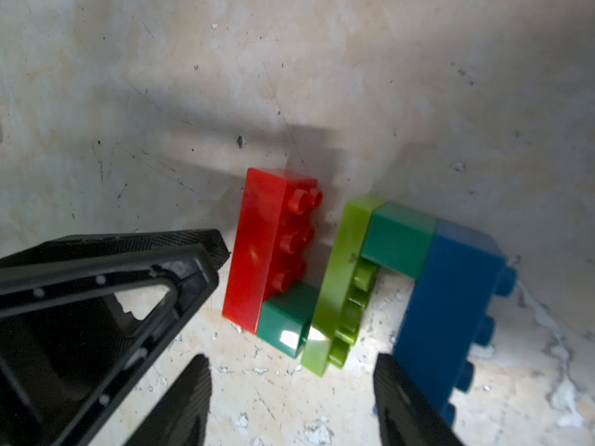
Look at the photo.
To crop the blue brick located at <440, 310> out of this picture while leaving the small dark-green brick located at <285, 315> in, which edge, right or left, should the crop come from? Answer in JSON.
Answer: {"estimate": "right"}
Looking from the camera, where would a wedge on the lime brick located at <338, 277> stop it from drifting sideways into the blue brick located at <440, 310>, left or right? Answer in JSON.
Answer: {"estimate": "right"}
